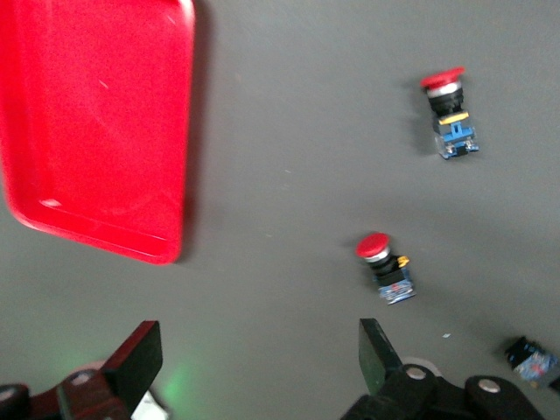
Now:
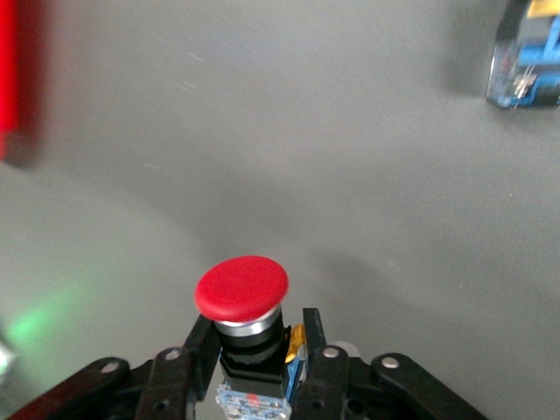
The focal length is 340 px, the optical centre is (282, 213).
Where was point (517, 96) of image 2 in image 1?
[450, 152]
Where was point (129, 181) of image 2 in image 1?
[254, 249]
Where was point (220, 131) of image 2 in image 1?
[307, 205]
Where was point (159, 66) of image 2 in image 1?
[267, 181]
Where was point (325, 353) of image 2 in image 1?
on the gripper
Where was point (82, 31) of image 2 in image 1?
[221, 174]
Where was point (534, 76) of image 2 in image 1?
[452, 144]
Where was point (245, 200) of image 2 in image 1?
[329, 239]
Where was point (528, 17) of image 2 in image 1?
[440, 124]
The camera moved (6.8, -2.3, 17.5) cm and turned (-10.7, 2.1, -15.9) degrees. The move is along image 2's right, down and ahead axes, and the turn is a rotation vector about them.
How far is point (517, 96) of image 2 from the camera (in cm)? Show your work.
Same point in image 1: (450, 152)
Lens distortion: small
With the camera's turn undone = (450, 152) rotated by (10.7, -2.1, 15.9) degrees = (460, 135)
Shift in x = 460 - 517 = -57 px
Pixels from centre = 460 - 282 = 178 px
Depth = (focal length * move right - pixels from centre * move ahead) / shift = (340 * 6.8 - 178 * 17.5) / (-57) = (2312 - 3115) / (-57) = -803 / (-57) = 14.1 cm
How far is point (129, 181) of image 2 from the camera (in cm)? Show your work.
Same point in image 1: (254, 249)
Lens distortion: small
With the camera's turn undone = (254, 249) rotated by (10.7, -2.1, 15.9) degrees = (241, 175)
Shift in x = 241 - 129 = 112 px
Pixels from centre = 241 - 282 = -41 px
Depth = (focal length * move right - pixels from centre * move ahead) / shift = (340 * 6.8 - (-41) * 17.5) / 112 = (2312 - (-717.5)) / 112 = 3029.5 / 112 = 27.0 cm
